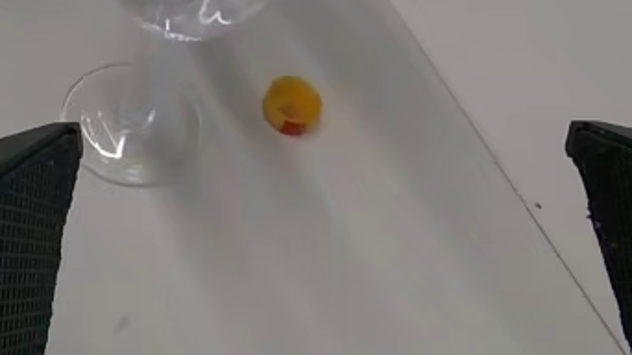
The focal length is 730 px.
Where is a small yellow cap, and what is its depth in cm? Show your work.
Pixel: (292, 110)
Edges: (263, 106), (322, 106)
Apparent span = 322 − 263 = 59 px
Physical span ≈ 3.1 cm
Depth = focal length × physical span / apparent span = 730 × 3.1 / 59 = 38.4 cm
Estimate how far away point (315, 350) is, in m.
0.310
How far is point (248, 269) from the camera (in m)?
0.324
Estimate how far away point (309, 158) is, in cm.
37.0
